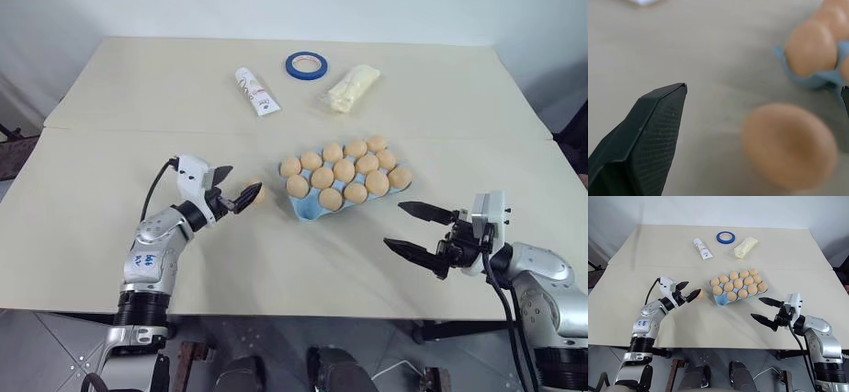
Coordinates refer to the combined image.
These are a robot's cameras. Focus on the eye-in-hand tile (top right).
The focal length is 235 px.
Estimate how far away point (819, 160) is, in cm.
10.4
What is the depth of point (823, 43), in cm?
16.8
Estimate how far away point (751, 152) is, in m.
0.105
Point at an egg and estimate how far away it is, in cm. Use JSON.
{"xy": [790, 145], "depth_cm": 10.4}
